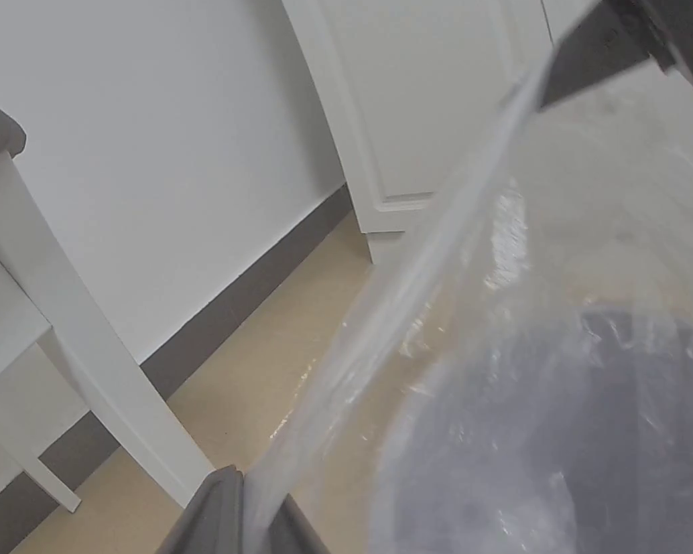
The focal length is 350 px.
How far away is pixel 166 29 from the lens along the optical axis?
535 millimetres

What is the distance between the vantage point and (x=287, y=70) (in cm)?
86.5

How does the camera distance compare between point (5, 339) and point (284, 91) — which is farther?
point (284, 91)

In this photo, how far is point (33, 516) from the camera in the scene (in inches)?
12.09

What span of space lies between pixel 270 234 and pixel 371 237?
0.235 m

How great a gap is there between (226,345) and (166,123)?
1.491 feet

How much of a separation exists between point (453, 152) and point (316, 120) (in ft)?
1.747

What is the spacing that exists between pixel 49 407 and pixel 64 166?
14.76 inches

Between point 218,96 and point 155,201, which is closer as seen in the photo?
point 155,201

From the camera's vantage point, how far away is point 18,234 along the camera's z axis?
0.292 feet

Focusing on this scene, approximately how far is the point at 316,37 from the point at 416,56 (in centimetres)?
17.8

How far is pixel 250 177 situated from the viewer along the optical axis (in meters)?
0.748

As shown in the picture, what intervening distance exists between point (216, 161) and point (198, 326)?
34.3cm

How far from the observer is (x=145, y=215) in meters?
0.518

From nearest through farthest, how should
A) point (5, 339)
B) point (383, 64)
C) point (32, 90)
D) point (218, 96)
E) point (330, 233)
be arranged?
point (5, 339) < point (32, 90) < point (383, 64) < point (218, 96) < point (330, 233)

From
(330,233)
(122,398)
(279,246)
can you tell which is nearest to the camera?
(122,398)

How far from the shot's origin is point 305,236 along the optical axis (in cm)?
92.4

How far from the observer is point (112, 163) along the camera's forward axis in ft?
1.506

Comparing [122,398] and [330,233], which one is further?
[330,233]

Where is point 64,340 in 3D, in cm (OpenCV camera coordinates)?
(-10.9, 2.5, 10.4)

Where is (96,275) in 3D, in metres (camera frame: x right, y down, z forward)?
(-0.381, -0.006, 0.441)

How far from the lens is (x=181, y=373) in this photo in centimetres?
58.1

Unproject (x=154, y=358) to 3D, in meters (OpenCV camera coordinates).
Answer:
(-0.330, 0.145, 0.530)
